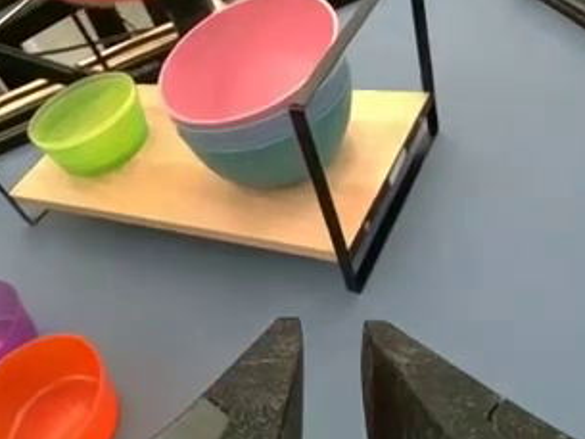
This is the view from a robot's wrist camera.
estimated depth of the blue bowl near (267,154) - 45 cm
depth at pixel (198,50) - 51 cm
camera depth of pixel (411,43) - 70 cm
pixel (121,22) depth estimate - 106 cm
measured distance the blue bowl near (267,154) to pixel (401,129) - 13 cm
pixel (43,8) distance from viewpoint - 101 cm
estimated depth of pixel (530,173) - 51 cm
